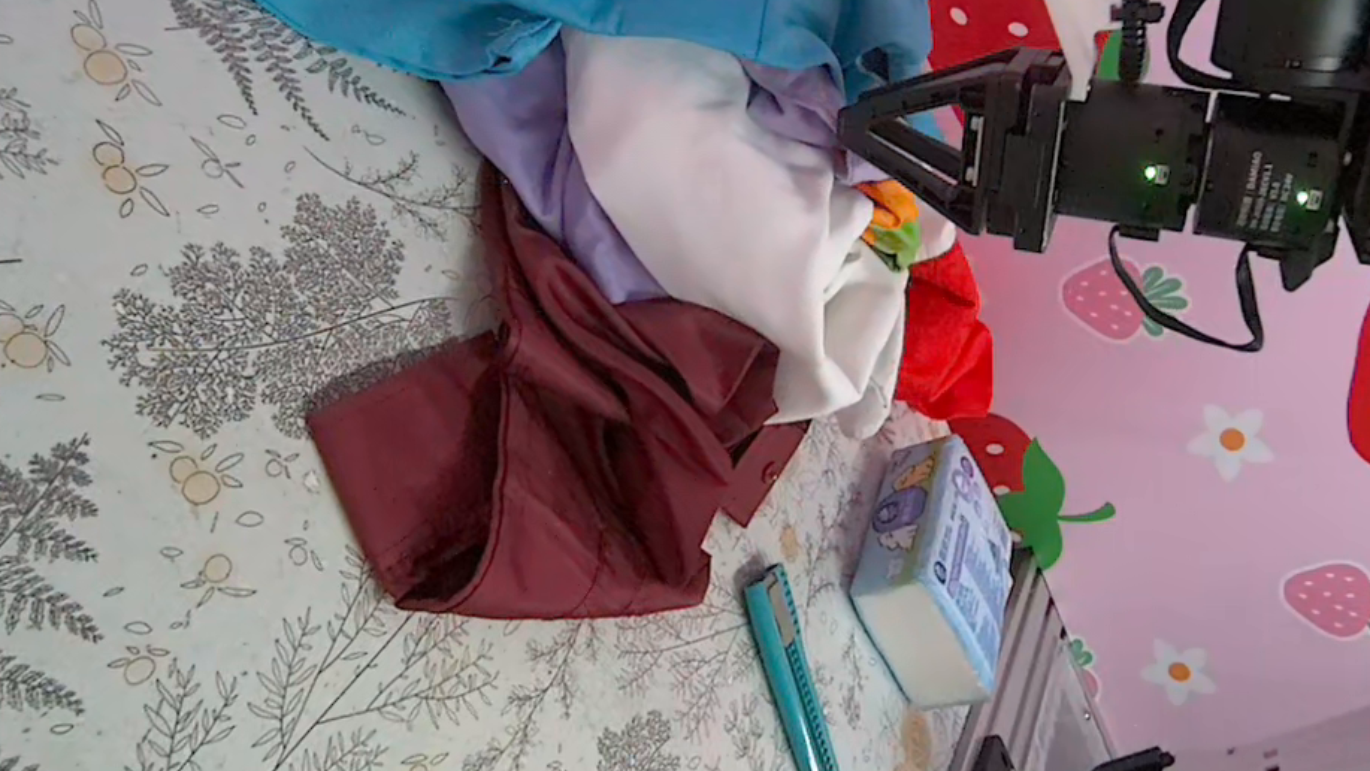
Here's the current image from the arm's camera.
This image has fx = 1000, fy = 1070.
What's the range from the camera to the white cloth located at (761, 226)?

approximately 42.5 cm

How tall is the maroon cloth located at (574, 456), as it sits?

approximately 7.7 cm

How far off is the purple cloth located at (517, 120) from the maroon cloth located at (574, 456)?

approximately 14.2 cm

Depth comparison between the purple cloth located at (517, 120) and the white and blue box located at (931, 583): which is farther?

the white and blue box

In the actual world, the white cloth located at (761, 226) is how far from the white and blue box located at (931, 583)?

approximately 27.4 cm

